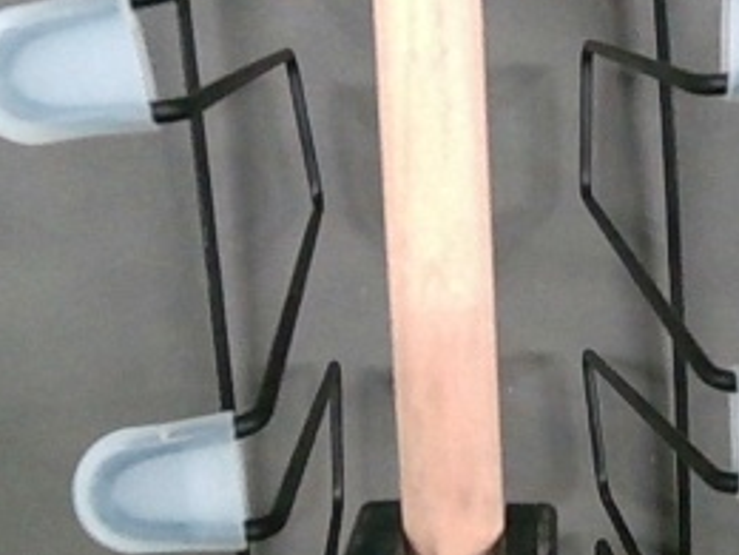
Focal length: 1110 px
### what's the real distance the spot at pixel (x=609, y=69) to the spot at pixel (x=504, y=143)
Best guess: 38 mm.

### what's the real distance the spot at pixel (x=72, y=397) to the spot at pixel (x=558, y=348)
Best guess: 144 mm.

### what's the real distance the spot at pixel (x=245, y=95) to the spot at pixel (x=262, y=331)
Best guess: 70 mm.

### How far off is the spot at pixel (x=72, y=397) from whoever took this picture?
It's roughly 343 mm from the lens.

